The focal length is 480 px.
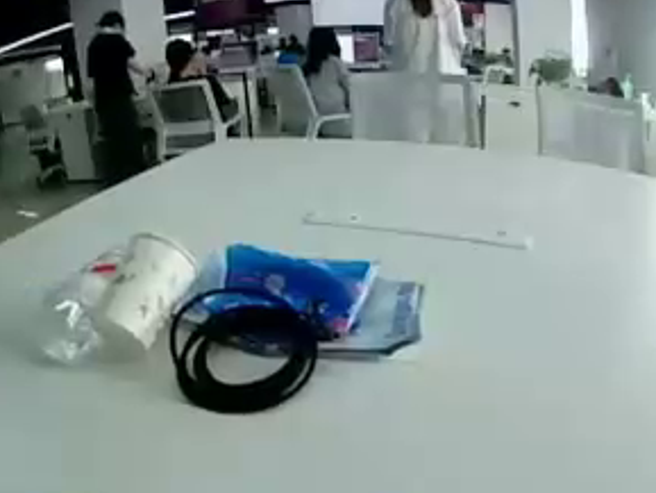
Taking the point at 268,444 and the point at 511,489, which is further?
the point at 268,444

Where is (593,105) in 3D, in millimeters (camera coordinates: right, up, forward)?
(945, 502, 1428)

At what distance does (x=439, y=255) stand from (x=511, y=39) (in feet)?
18.370

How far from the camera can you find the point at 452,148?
1.103 metres

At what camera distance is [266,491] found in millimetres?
240

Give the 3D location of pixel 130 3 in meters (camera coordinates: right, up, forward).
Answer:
(-2.111, 2.911, 4.682)

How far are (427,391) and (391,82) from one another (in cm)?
139.5

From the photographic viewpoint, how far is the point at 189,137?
9.567 feet

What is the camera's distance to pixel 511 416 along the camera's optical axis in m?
0.296

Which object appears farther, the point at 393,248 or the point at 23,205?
the point at 23,205

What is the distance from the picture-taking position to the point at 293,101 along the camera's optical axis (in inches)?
116.35

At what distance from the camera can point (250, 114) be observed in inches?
148.14

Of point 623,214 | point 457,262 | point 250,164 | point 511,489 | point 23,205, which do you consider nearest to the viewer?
point 511,489

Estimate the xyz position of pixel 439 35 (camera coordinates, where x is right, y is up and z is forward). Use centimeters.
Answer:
(67.6, 119.7, 248.5)

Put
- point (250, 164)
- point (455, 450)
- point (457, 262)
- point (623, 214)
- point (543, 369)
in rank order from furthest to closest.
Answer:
point (250, 164)
point (623, 214)
point (457, 262)
point (543, 369)
point (455, 450)

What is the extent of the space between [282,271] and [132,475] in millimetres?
219

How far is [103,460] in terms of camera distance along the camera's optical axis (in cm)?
25.1

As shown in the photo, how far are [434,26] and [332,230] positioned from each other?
7.593 feet

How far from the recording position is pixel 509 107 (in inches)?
113.19

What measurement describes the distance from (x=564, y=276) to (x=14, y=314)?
60.1 cm

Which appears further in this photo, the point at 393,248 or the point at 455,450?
the point at 393,248

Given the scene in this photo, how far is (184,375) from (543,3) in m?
5.789

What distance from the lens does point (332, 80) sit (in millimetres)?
2935
